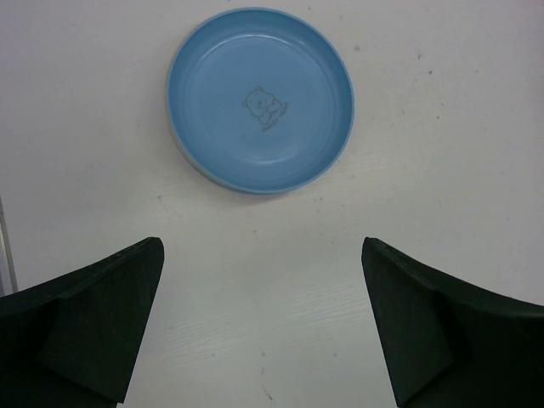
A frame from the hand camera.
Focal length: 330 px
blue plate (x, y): (261, 99)
